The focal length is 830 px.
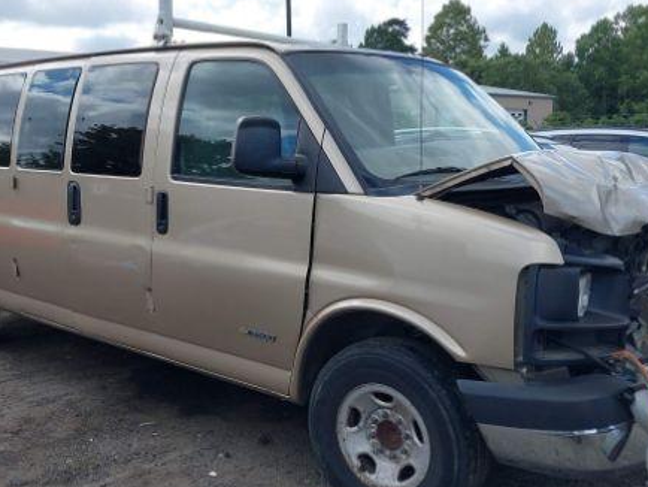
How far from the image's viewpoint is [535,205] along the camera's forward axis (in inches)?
139

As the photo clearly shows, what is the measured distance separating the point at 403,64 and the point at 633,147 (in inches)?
290

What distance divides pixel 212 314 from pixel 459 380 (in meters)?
1.51

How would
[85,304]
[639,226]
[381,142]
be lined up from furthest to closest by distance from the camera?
[85,304]
[381,142]
[639,226]

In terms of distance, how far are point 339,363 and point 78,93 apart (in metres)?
2.67

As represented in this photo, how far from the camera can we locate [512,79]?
226ft

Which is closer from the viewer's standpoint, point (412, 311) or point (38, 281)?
point (412, 311)

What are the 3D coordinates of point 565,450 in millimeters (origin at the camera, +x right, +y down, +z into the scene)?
(915, 785, 3136)

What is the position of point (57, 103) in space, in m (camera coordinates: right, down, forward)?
(-1.74, -0.91, 5.37)

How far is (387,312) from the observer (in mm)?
3553

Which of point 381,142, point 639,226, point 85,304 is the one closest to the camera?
point 639,226

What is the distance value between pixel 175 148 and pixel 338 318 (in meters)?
1.39

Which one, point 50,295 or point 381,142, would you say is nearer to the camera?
point 381,142

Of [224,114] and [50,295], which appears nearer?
[224,114]

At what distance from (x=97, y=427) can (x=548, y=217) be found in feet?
9.87

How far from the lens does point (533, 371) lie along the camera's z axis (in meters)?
3.27

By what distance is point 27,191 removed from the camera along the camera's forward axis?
5.53m

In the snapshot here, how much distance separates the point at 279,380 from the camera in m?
4.07

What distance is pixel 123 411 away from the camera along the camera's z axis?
5.24 metres

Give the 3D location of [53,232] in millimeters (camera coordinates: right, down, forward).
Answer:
(-1752, -72, 5309)

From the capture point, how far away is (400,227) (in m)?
3.54

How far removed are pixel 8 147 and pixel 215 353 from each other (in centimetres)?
249

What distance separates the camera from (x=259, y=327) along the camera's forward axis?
411cm
